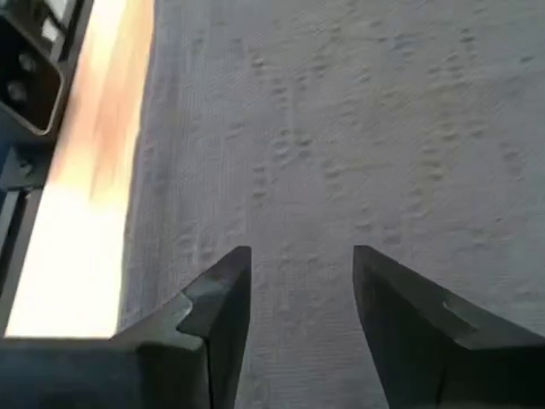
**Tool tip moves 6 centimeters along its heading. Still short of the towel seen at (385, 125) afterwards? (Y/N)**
Y

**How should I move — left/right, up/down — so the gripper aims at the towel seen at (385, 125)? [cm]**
4.2 centimeters right / 3.1 centimeters up

